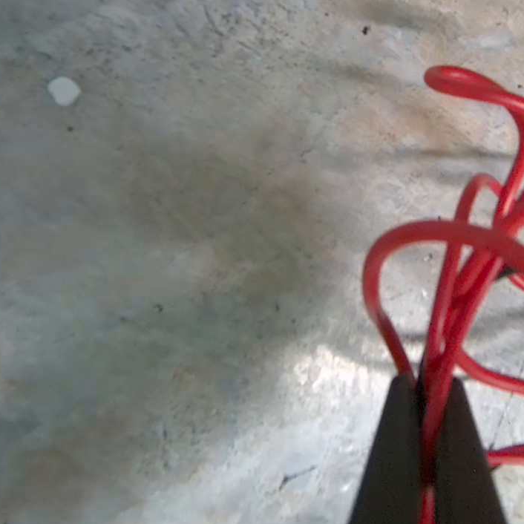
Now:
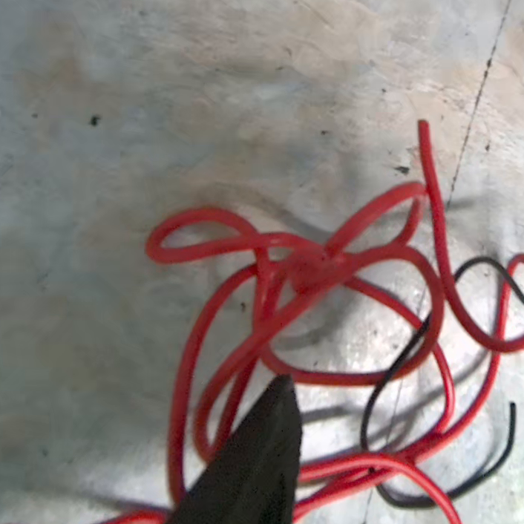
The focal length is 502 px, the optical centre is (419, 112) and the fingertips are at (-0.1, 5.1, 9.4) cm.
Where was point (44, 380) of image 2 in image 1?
[289, 243]
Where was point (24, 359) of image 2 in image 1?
[279, 220]
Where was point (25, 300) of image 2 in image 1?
[290, 168]
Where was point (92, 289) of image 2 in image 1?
[338, 172]
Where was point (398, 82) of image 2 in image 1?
out of view
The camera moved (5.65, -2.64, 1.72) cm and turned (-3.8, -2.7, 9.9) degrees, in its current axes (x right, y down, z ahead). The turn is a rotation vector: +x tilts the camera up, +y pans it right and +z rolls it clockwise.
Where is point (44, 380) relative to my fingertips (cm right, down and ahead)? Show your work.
In image 1: (289, 243)
Lens distortion: small
Without the rotation = (289, 243) rotated by (3.8, 2.7, -9.9) degrees = (337, 225)
Disparity in x = 337 − 44 = 293 px
Pixels from centre = 337 − 419 = -82 px
Depth = (focal length × move right − pixels from centre × move ahead) ÷ disparity = (502 × 5.65 − (-82) × 1.72) ÷ 293 = (2836.3 − (-141.04)) ÷ 293 = 2977.34 ÷ 293 = 10.2 cm
Right of the camera ≈ -7.6 cm
Down from the camera ≈ 5.1 cm
From the fingertips = (right, down, depth) − fingertips = (-7.6, 5.1, 10.2) − (-0.1, 5.1, 9.4) = (-7.5, 0.0, 0.8) cm
Between the fingers? no
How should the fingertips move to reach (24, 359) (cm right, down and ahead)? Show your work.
In image 1: (279, 220)
Lens distortion: small
Without the rotation = (279, 220) rotated by (3.8, 2.7, -9.9) degrees = (323, 205)
Disparity in x = 323 − 24 = 299 px
Pixels from centre = 323 − 419 = -96 px
Depth = (focal length × move right − pixels from centre × move ahead) ÷ disparity = (502 × 5.65 − (-96) × 1.72) ÷ 299 = (2836.3 − (-165.12)) ÷ 299 = 3001.42 ÷ 299 = 10.0 cm
Right of the camera ≈ -7.9 cm
Down from the camera ≈ 4.6 cm
From the fingertips = (right, down, depth) − fingertips = (-7.9, 4.6, 10.0) − (-0.1, 5.1, 9.4) = (-7.8, -0.5, 0.6) cm
Between the fingers? no
